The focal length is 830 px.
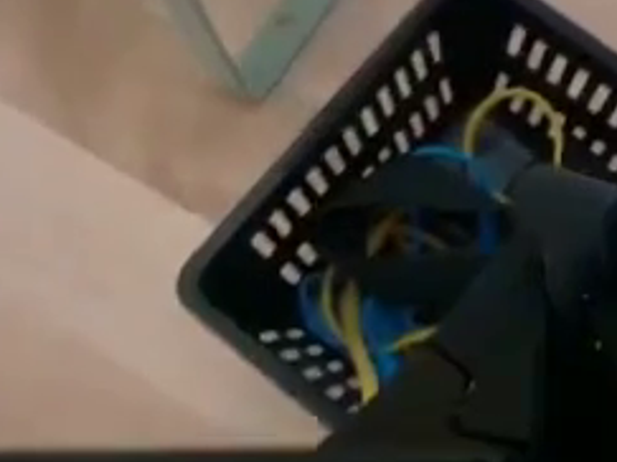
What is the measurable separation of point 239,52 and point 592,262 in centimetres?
19.6

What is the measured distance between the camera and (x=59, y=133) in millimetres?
269

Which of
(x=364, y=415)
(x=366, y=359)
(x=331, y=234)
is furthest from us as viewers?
(x=331, y=234)

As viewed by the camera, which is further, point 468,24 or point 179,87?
point 179,87

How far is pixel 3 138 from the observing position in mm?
272

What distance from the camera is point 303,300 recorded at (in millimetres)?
234

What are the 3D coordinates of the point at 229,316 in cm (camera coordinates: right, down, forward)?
(-1.7, 1.9, 19.8)

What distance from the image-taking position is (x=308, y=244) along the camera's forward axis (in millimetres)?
228

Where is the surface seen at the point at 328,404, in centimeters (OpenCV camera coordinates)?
(0.5, 3.7, 18.7)

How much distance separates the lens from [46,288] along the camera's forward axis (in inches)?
10.17

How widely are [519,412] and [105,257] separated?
0.685 ft

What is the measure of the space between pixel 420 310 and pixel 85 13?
148 millimetres

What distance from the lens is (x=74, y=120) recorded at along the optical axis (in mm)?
270

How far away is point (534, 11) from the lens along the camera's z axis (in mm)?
200

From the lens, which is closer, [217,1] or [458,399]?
[458,399]

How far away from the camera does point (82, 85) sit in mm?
273

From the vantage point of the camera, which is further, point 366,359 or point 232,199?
point 232,199

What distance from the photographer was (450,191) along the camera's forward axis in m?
0.216

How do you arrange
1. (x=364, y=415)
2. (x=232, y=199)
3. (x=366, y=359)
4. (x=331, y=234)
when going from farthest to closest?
(x=232, y=199) → (x=331, y=234) → (x=366, y=359) → (x=364, y=415)

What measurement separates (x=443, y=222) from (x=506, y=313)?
146 millimetres

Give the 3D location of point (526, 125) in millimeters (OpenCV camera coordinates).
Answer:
(64, -31, 237)

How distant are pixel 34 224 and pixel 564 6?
0.177 metres

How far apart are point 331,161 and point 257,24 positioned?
0.080 meters
